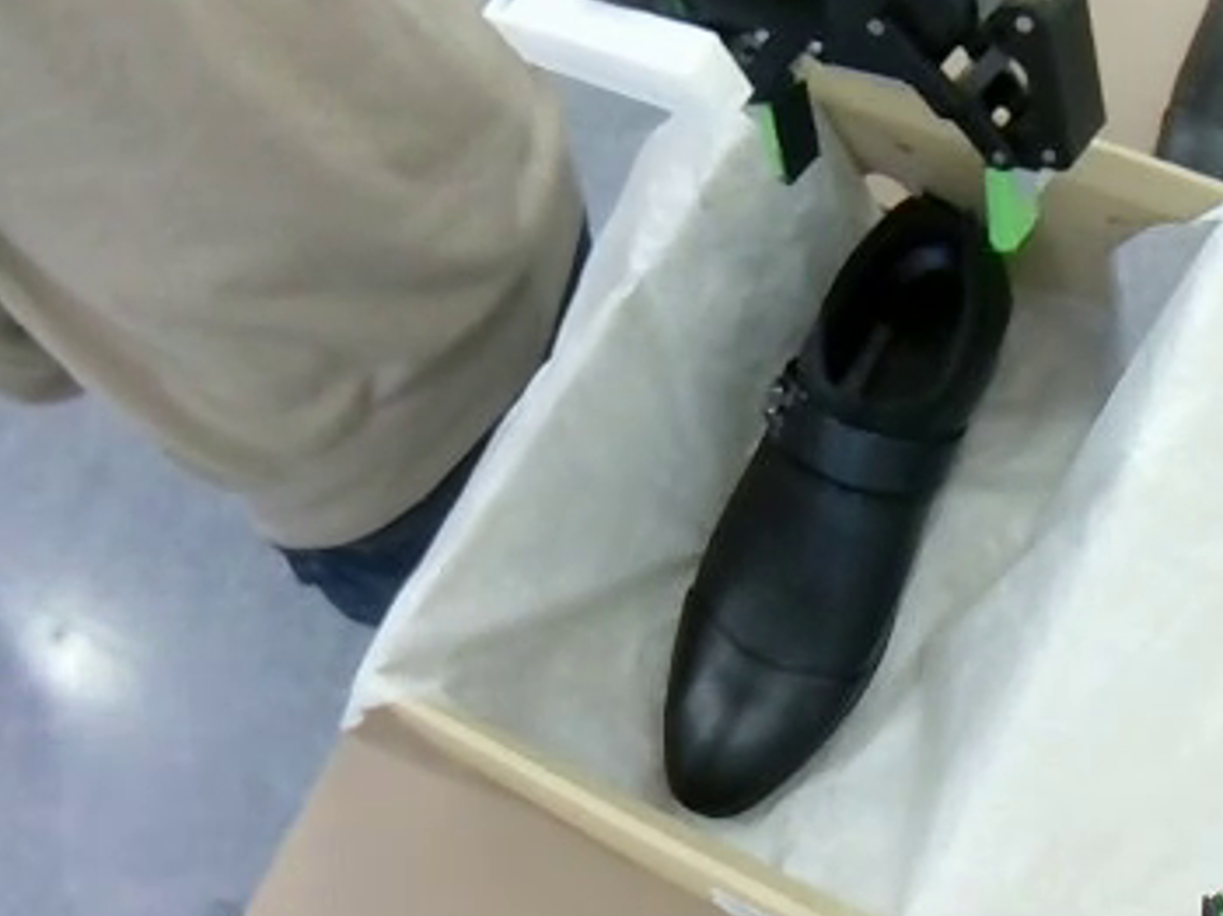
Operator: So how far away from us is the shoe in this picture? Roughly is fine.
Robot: About 49 cm
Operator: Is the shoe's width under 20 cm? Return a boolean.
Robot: True
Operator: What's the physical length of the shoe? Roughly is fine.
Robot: About 27 cm
